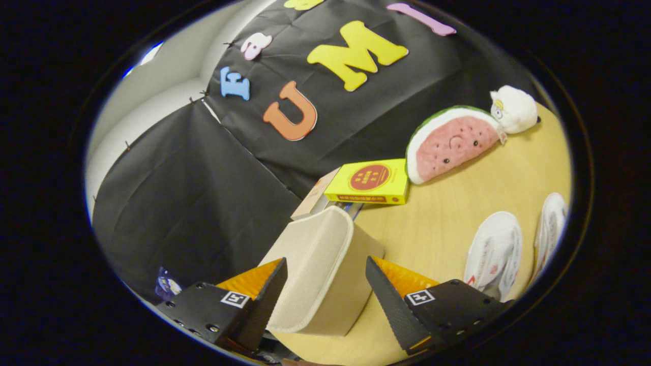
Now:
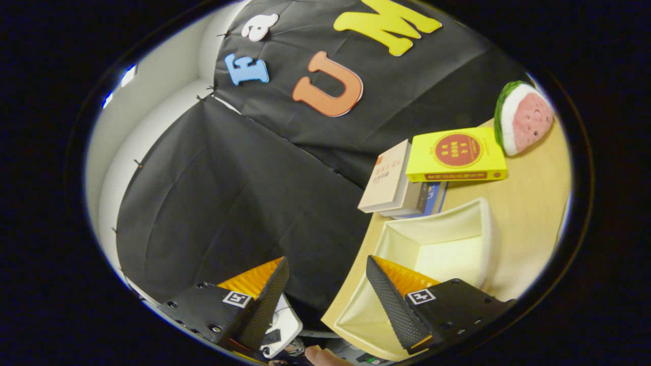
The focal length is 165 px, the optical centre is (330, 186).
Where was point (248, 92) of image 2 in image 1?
[231, 105]
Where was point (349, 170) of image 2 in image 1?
[299, 188]
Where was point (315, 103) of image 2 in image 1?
[279, 126]
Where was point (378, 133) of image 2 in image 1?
[324, 159]
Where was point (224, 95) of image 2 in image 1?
[211, 102]
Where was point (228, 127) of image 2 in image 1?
[208, 134]
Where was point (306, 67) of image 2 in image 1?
[278, 94]
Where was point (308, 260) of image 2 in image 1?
[251, 261]
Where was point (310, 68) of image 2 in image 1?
[281, 95]
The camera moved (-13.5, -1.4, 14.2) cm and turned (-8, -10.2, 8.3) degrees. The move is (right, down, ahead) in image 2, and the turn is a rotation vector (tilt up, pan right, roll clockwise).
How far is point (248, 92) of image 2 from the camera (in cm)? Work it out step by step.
In image 1: (231, 105)
Lens distortion: too large to triangulate
Estimated depth ~ 76.4 cm
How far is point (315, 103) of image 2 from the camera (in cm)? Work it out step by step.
In image 1: (279, 126)
Lens distortion: too large to triangulate
Estimated depth ~ 69.9 cm
